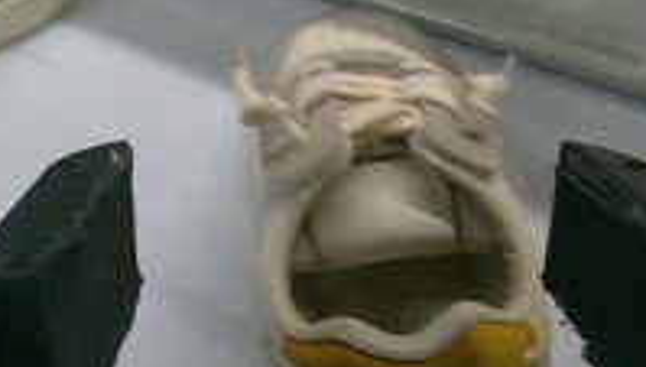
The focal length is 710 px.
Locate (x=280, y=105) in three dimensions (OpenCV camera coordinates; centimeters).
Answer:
(-1.0, -1.8, 15.9)

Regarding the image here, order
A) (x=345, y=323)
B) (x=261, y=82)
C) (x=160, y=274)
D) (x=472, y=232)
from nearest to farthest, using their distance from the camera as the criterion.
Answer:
(x=345, y=323), (x=472, y=232), (x=160, y=274), (x=261, y=82)

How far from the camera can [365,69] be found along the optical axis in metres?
0.19

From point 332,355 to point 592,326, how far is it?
5.3 centimetres

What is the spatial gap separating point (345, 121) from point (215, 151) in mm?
91

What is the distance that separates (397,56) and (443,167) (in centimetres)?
5.8

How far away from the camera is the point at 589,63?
257 mm

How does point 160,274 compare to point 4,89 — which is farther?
point 4,89

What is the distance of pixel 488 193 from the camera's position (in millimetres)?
156

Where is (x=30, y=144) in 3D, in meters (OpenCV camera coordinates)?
(-0.107, -0.014, 0.252)

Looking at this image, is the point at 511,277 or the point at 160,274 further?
the point at 160,274

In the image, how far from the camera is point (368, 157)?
0.543 ft

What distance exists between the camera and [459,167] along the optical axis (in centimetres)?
15.7

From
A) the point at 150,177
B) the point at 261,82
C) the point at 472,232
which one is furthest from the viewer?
the point at 261,82

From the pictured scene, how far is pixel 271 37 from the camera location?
285mm

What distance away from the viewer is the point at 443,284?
0.540ft

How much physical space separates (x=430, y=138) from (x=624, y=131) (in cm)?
11.6

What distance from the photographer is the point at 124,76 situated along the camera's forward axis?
274 millimetres

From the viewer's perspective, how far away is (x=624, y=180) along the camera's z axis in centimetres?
9.0

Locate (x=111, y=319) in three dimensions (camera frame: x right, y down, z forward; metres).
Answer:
(-0.026, 0.017, 0.087)

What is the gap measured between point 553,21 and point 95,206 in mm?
239

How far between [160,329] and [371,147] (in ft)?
0.28

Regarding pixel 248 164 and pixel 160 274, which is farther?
pixel 248 164
